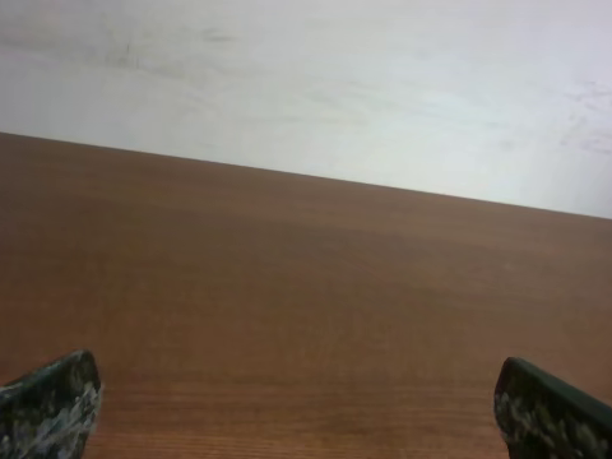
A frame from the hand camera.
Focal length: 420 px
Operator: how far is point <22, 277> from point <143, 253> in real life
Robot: 10 cm
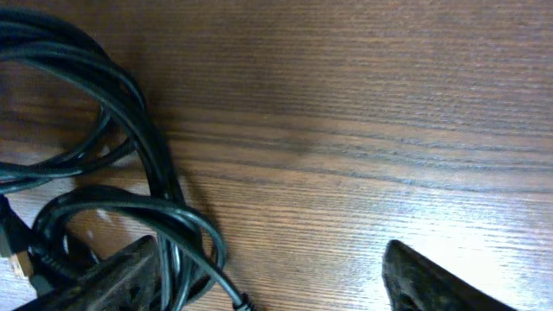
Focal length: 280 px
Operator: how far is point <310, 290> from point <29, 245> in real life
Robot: 16 cm
